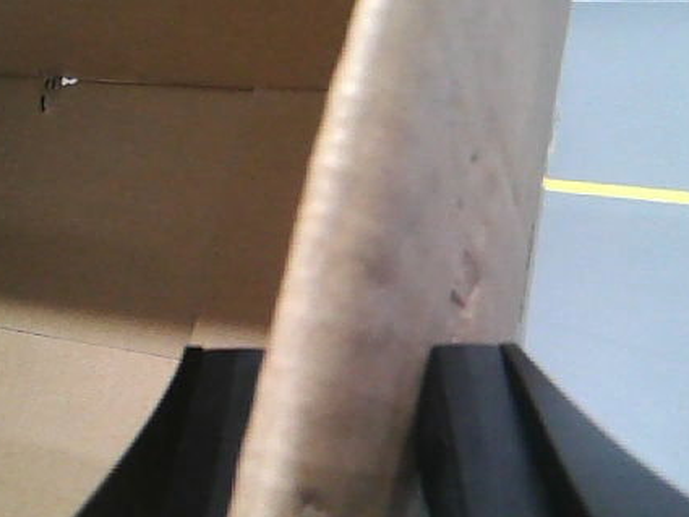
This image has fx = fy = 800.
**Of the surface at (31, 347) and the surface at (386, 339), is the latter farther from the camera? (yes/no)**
No

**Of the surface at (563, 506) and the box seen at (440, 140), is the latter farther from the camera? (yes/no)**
Yes

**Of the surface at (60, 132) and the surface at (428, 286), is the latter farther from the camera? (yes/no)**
No

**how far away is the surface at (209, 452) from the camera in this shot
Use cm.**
9.6 cm

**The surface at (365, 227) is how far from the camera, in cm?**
8.5 cm

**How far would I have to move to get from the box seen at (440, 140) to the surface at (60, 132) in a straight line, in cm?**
34.6 cm

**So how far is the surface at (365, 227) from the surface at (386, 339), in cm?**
1.3 cm

